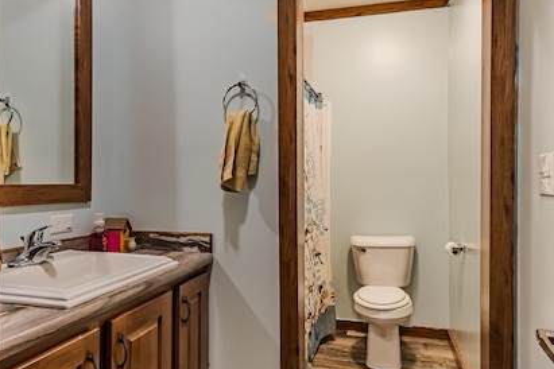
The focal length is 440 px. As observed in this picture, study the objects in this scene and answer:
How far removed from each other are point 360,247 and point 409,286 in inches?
19.9

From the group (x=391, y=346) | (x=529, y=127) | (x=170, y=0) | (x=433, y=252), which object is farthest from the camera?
(x=433, y=252)

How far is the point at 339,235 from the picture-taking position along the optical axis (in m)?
3.43

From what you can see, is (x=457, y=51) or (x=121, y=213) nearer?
(x=121, y=213)

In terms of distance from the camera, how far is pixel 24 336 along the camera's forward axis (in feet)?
3.08

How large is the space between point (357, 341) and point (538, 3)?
2.58 metres

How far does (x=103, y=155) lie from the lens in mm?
2038

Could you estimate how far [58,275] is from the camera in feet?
5.07

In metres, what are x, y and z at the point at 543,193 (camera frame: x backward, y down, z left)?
(-1.30, 0.03, -0.79)

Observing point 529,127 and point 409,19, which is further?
point 409,19

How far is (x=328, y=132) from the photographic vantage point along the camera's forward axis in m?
3.16

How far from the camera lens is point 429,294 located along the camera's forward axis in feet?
10.7

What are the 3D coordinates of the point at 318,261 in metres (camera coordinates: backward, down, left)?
(-2.96, 0.52, -0.28)

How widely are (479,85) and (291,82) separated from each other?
3.39 feet

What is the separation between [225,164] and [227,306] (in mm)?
639

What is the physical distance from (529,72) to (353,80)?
195 centimetres

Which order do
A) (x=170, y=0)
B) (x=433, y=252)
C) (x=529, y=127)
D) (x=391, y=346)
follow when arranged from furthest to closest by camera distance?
1. (x=433, y=252)
2. (x=391, y=346)
3. (x=170, y=0)
4. (x=529, y=127)

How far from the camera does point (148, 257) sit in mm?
1683

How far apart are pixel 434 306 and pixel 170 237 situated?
2184 millimetres

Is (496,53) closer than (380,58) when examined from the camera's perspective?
Yes

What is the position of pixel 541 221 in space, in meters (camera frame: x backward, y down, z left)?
(-1.34, 0.11, -0.81)

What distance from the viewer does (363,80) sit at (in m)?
3.33

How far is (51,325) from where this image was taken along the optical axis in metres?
1.01
